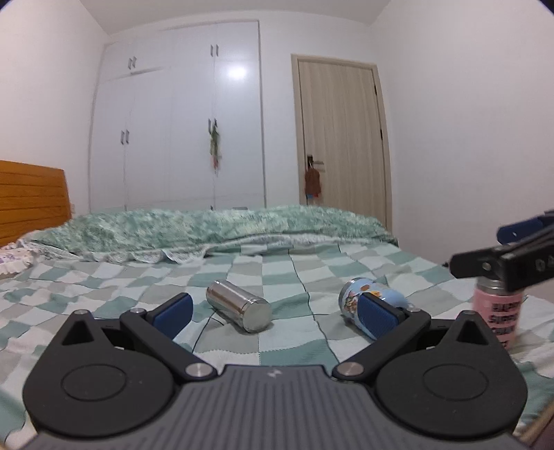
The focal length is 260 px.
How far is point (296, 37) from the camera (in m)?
2.109
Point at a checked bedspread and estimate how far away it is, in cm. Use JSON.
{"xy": [242, 350], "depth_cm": 35.5}
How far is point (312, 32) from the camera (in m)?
2.119
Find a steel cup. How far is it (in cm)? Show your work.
Pixel: (239, 306)
Edge pixels: (231, 321), (246, 291)
Size in the image = sqrt((246 - 231)**2 + (321 - 291)**2) = 34 px
Actual size ~ 6.1 cm
Depth = focal length * actual size / size in the image = 260 * 6.1 / 34 = 46.6 cm
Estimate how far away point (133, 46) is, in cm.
190.5
